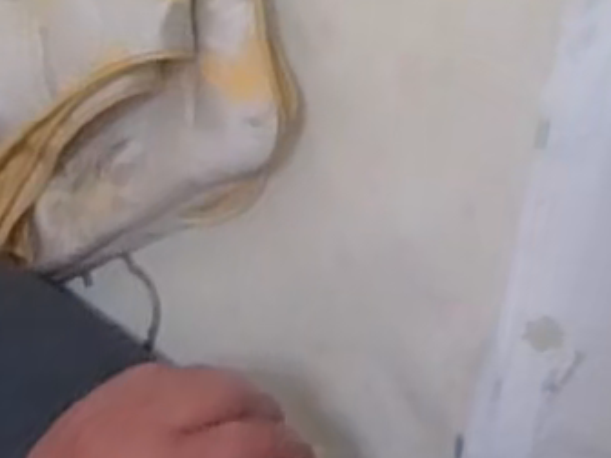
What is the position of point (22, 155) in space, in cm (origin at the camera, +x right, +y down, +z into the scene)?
(-13.8, -3.6, 58.9)

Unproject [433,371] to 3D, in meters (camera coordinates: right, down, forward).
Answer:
(0.061, 0.067, 0.543)

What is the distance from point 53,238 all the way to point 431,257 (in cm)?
19.0

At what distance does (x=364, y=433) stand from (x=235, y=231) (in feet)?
0.387

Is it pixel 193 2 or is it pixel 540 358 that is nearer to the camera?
pixel 540 358

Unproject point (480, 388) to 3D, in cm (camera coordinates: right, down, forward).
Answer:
(8.0, 7.3, 52.6)

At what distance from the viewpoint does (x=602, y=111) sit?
0.512 meters

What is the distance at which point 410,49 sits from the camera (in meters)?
0.558

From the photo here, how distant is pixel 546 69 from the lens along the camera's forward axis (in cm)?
52.7

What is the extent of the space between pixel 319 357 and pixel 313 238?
5.8 centimetres

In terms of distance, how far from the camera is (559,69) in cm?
52.5

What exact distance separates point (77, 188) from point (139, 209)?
0.043 metres

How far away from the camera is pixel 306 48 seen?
57.1 cm

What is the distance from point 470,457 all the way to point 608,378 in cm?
7.4

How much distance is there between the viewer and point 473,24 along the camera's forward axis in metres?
0.547

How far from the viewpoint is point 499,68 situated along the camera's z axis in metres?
0.538

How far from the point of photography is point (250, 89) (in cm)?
53.8

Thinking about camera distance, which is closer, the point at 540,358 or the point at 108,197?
the point at 540,358

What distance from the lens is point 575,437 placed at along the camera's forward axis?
1.630ft

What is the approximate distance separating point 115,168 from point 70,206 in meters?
0.032

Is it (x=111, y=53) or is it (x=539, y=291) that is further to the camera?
(x=111, y=53)
